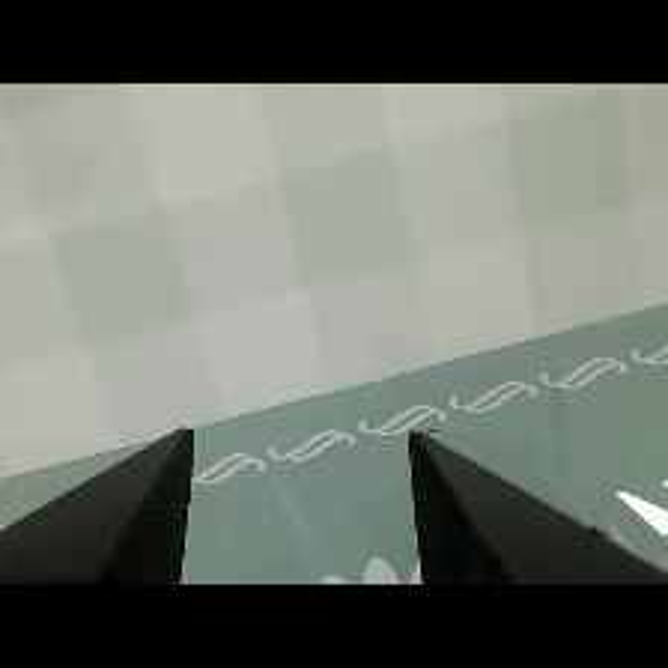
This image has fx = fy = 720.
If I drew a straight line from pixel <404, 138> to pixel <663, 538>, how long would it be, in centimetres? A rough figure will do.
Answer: That's roughly 19 cm.
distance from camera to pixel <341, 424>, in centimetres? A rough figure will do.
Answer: About 27 cm.
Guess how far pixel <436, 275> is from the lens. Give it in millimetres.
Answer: Maybe 253 mm.
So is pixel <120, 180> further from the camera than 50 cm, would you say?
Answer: no
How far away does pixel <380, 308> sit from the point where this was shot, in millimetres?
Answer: That's 255 mm.
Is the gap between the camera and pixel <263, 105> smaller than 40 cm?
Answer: yes
